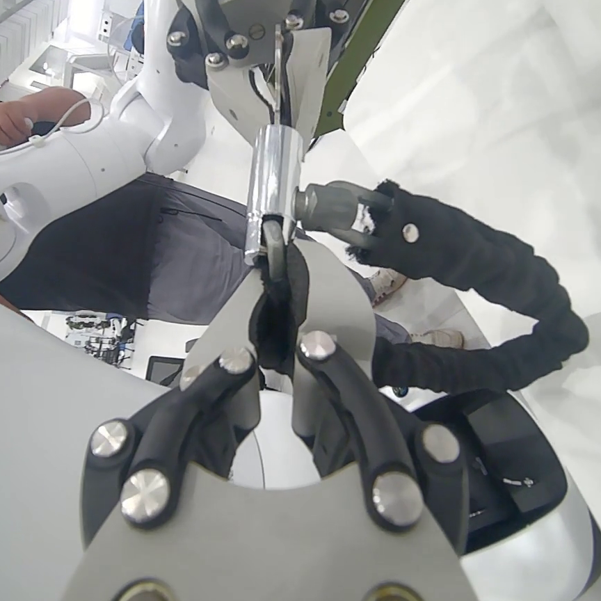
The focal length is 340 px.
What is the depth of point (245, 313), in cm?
9.9
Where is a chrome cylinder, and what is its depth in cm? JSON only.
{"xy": [279, 149], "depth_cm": 12.1}
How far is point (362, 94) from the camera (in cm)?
53.6
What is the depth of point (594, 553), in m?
0.55
